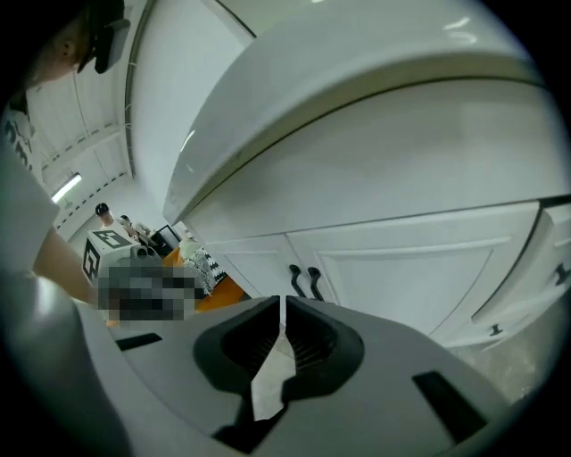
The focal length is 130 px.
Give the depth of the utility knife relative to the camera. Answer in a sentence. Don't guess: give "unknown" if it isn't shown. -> unknown
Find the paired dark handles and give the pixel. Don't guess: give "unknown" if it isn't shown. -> x=314, y=275
